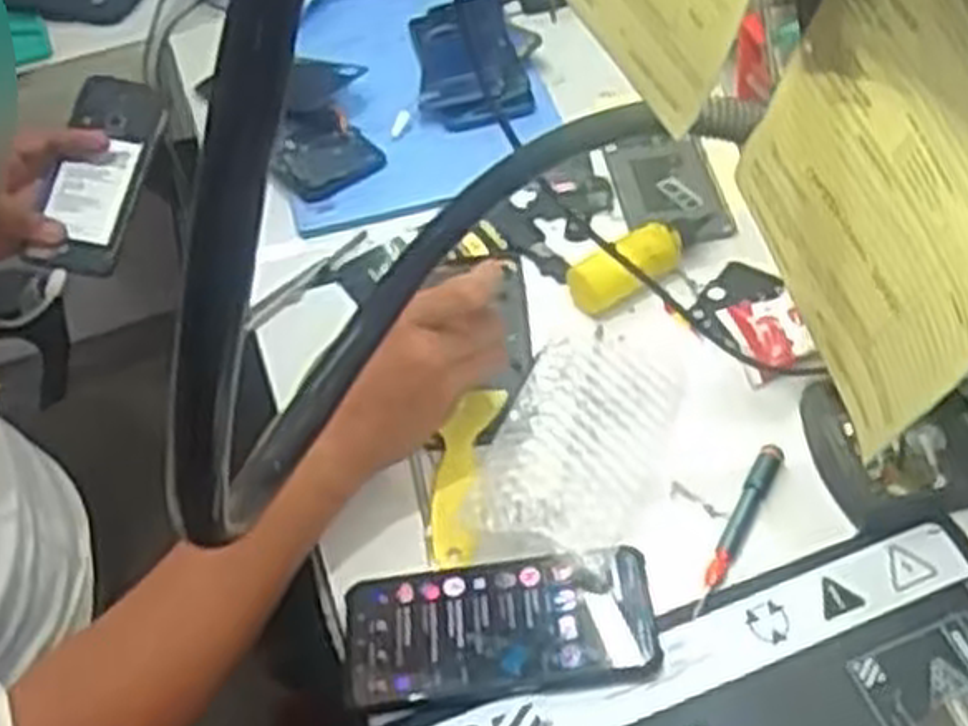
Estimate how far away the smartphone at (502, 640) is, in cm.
65.5
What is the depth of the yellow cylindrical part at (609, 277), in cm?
82.8
